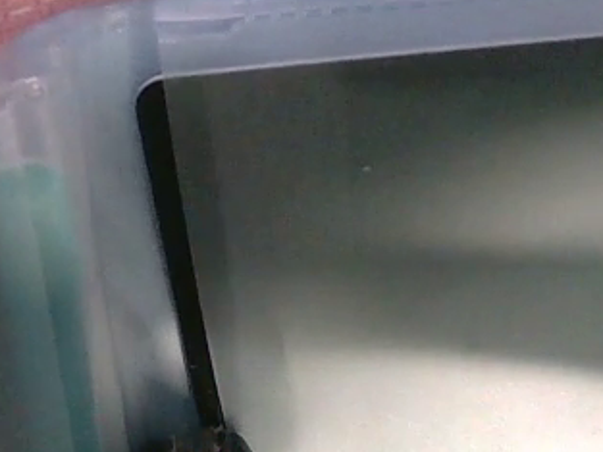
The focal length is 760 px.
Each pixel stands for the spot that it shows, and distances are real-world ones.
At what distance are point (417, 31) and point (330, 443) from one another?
0.172 feet

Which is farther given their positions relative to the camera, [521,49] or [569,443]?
[569,443]

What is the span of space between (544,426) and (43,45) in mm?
72

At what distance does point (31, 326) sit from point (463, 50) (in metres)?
0.04

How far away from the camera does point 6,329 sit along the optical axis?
62 mm

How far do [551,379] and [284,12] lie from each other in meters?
0.05

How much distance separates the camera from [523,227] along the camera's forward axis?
0.08 metres

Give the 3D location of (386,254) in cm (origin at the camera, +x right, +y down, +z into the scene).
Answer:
(0.8, 0.3, 8.0)

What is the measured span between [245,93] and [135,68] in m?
0.01

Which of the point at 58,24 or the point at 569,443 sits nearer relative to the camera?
the point at 58,24

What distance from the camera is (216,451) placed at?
8.4cm

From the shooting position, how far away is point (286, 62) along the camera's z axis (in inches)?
2.65

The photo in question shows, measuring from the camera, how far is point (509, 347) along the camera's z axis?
3.46 inches

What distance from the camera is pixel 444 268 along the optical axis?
8.2 centimetres

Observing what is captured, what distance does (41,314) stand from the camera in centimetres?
6.3

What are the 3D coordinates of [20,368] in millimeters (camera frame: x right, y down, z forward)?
(-25, 13, 64)

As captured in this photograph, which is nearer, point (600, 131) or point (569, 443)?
point (600, 131)

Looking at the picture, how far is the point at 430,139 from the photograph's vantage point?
0.238 feet

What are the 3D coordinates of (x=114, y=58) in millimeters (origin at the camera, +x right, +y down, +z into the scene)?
(-16, -15, 64)

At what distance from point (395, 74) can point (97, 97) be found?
1.05 inches

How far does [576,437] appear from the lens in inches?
3.76
